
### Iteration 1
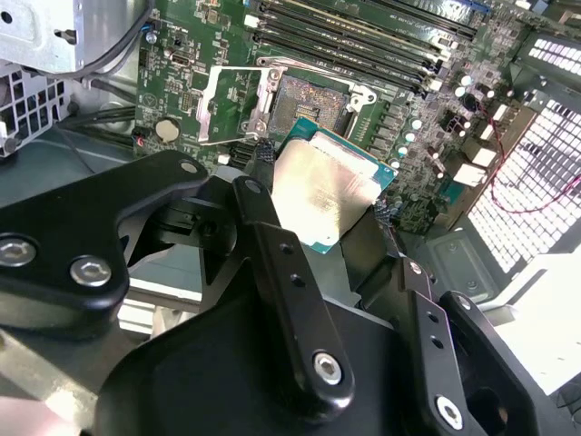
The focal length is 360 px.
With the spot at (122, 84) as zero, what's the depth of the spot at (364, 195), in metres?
-0.169 meters

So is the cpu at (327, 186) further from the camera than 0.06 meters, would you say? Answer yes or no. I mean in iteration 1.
yes

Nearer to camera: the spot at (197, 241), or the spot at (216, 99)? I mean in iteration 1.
the spot at (197, 241)


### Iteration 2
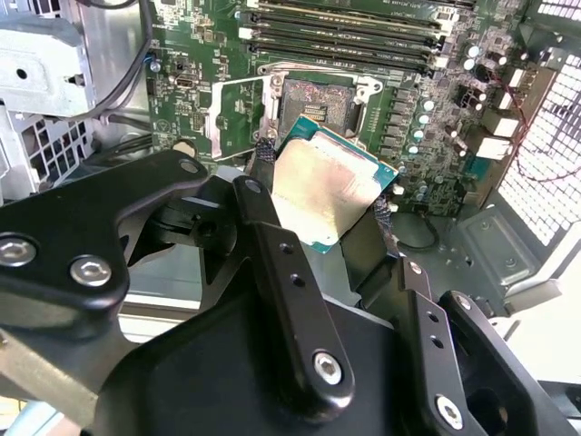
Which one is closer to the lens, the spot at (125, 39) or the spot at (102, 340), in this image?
the spot at (102, 340)

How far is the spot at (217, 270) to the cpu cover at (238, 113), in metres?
0.230 meters


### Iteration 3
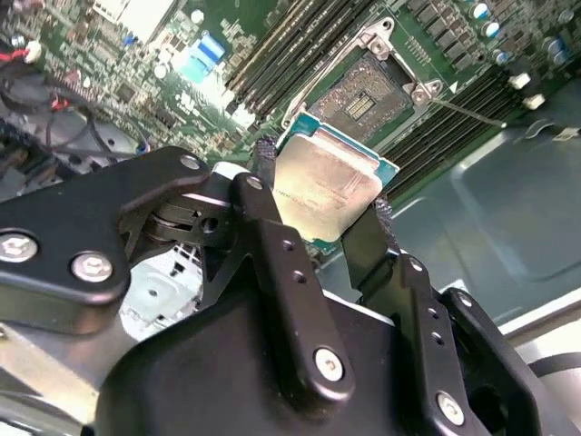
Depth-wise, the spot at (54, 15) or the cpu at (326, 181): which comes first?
the cpu at (326, 181)

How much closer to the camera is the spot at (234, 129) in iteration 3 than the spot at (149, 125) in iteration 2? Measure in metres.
0.057 meters


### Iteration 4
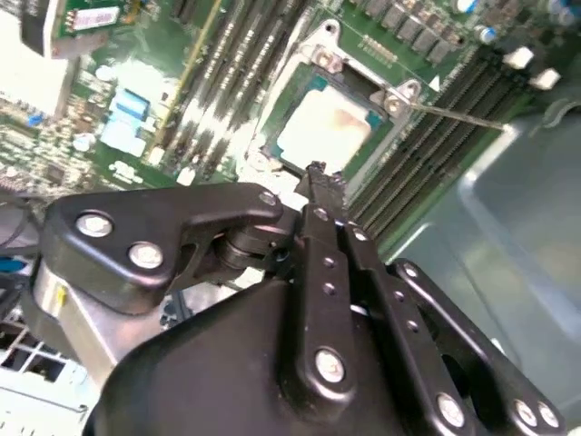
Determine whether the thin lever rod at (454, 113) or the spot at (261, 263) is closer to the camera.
the spot at (261, 263)

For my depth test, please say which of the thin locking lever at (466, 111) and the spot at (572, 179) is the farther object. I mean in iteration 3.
the thin locking lever at (466, 111)

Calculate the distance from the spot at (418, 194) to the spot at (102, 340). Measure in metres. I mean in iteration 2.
0.325 meters

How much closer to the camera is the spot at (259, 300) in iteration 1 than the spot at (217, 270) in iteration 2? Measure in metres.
0.030 meters

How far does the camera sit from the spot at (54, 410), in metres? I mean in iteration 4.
0.229 meters

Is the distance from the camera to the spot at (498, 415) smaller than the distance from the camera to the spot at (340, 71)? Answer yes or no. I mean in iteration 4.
yes

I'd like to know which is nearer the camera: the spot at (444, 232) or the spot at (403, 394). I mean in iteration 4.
the spot at (403, 394)

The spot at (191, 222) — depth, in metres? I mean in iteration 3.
0.103 meters

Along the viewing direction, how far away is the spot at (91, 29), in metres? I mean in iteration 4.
0.143 meters

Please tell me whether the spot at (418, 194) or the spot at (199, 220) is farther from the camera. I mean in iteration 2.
the spot at (418, 194)

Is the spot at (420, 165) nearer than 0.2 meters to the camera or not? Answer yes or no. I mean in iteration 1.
no

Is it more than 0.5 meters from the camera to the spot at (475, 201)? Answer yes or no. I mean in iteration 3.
no

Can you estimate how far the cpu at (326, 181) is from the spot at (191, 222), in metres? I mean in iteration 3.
0.061 meters

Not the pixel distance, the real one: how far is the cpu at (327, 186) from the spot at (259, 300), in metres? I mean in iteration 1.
0.074 meters

